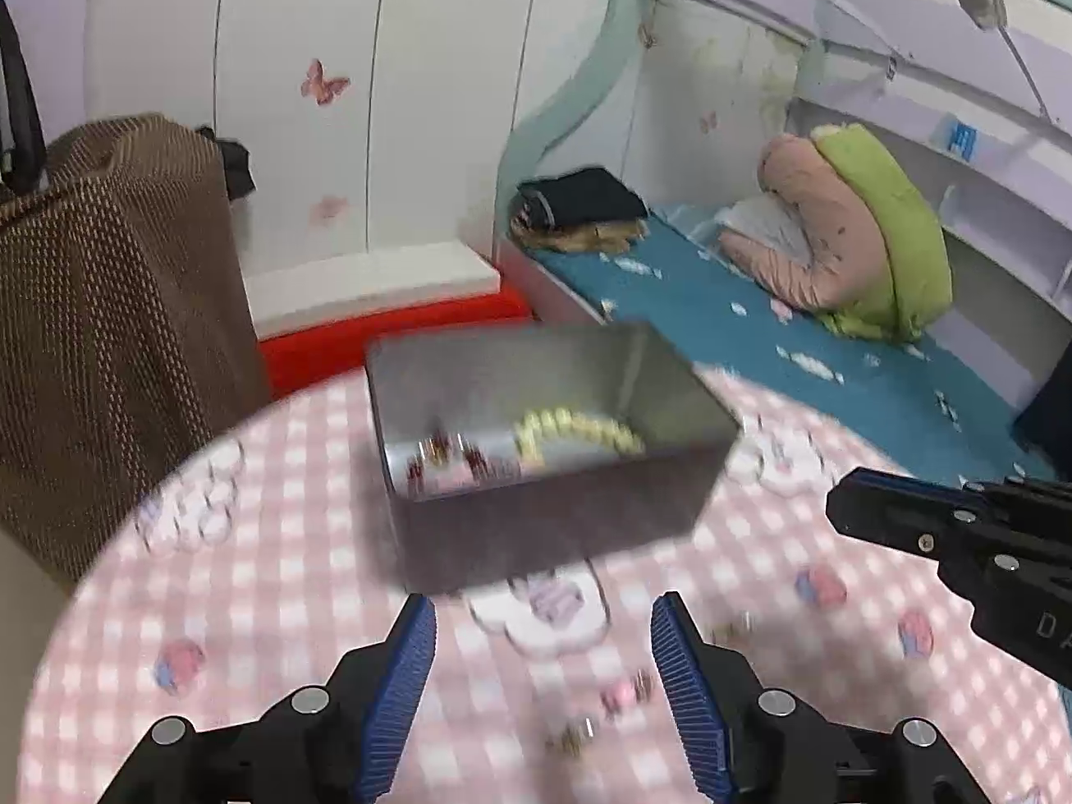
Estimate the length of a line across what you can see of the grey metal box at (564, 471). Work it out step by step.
Actual size ≈ 11.4 cm
Opposite edges: (537, 325), (581, 559)
Size in the image = √((581 − 537)² + (559 − 325)²) = 238 px
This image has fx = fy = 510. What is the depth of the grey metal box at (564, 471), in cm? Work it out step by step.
Depth = focal length × actual size / size in the image = 510 × 11.4 / 238 = 24.4 cm
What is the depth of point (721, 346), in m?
0.994
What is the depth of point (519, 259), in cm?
131.2
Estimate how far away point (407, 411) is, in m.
0.246
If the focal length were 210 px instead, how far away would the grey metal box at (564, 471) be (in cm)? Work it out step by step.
Depth = focal length × actual size / size in the image = 210 × 11.4 / 238 = 10.1 cm
